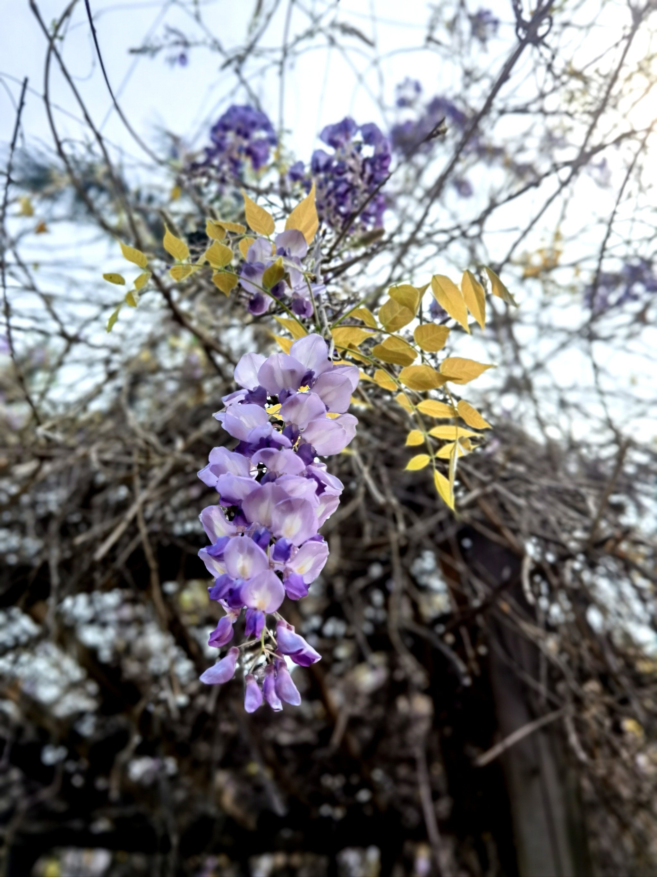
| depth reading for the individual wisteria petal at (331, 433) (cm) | 40 |
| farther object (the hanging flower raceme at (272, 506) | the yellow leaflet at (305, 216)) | yellow leaflet |
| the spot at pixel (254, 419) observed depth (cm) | 40 |
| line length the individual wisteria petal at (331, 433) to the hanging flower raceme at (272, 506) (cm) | 4 |
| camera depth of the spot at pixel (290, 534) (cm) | 38 |
